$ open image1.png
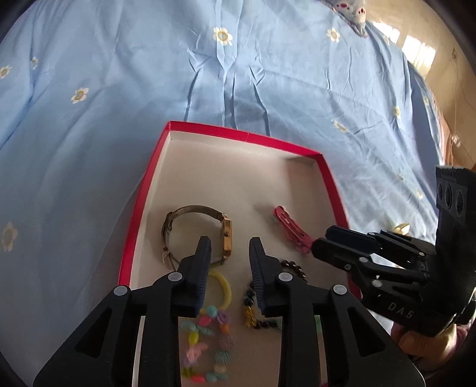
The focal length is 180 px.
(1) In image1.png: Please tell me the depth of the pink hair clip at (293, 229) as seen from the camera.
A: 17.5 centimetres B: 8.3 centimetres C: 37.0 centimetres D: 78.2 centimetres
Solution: A
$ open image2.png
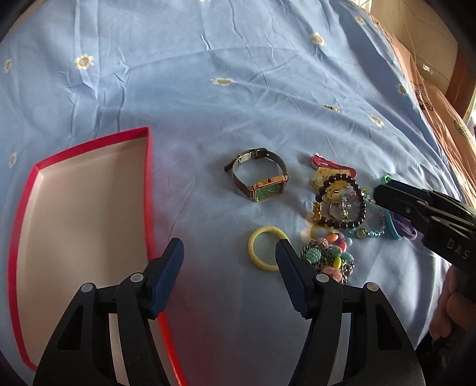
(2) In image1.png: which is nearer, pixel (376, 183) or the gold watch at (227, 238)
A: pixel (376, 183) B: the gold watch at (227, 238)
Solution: B
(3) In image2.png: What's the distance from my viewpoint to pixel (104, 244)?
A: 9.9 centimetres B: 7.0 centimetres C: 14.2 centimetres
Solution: C
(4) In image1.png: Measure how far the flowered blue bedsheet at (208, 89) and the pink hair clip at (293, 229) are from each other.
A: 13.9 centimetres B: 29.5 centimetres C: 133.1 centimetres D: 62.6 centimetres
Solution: B
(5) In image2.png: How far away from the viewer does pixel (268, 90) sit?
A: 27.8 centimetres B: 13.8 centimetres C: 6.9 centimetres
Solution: A
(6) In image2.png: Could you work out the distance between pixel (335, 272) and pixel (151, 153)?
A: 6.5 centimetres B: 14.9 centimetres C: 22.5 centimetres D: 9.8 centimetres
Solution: C
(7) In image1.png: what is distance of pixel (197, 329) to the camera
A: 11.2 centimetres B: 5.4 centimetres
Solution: A
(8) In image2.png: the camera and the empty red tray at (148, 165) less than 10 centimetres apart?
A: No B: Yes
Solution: A
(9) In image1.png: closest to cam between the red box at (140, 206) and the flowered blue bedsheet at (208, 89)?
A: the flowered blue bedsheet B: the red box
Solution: B
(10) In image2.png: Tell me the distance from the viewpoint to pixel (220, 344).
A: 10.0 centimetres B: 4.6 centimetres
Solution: A
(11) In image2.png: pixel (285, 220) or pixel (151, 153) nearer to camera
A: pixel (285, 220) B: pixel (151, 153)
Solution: A
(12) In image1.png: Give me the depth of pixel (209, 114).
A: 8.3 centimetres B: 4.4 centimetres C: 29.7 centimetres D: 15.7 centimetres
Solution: C
